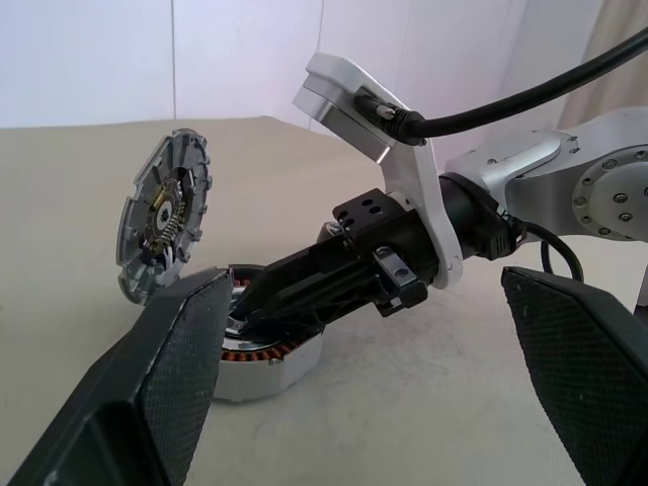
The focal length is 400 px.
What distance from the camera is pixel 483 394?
230mm

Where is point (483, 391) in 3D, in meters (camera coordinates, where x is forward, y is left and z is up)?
(0.232, -0.093, -0.086)

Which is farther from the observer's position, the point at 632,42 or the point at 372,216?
the point at 372,216

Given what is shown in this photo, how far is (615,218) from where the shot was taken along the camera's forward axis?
19.7 cm

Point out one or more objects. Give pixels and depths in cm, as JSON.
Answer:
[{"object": "lid", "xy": [163, 217], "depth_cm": 18.8}]

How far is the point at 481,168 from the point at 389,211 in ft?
0.184

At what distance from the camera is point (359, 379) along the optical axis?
0.227 meters

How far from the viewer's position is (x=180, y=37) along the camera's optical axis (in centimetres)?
66.0

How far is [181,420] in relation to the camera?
7.0 cm

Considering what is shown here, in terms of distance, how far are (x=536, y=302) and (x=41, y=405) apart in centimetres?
21.1

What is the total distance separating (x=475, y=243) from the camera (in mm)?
205

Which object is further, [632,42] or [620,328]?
[632,42]

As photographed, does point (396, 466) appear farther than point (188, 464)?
Yes

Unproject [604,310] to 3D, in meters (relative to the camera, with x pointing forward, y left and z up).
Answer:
(0.070, -0.050, -0.012)

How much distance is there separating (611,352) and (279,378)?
0.524ft

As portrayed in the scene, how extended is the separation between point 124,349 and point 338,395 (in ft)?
0.554

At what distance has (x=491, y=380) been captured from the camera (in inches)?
9.49

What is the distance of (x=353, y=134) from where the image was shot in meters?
0.162
